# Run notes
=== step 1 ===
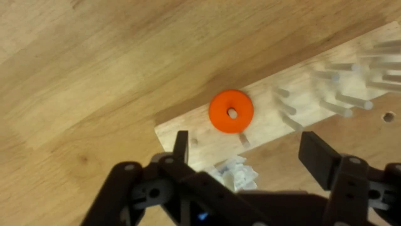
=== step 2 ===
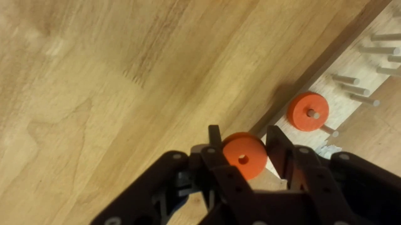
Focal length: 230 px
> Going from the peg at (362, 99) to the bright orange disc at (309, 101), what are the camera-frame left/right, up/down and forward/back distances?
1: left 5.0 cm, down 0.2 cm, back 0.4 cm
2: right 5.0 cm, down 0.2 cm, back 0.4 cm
1: left 5.0 cm, down 0.2 cm, back 0.4 cm
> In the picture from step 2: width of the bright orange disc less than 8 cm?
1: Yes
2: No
1: Yes
